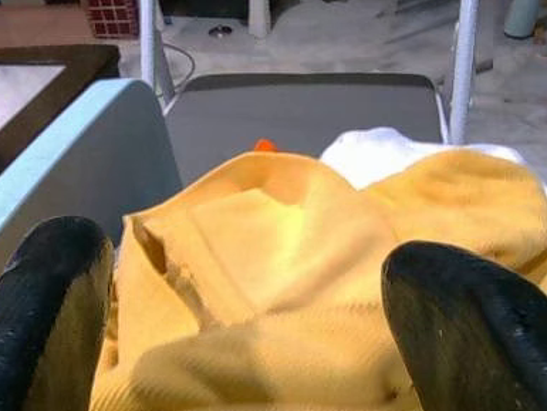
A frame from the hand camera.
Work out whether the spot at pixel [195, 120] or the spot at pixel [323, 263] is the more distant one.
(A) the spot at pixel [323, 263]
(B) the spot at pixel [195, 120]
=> (B)
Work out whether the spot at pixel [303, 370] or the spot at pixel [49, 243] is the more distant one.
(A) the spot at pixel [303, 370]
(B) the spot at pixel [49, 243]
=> (A)
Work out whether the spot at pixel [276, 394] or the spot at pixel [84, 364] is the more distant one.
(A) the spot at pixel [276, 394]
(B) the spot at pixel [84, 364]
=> (A)
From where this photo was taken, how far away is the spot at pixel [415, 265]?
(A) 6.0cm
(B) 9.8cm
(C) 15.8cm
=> (B)
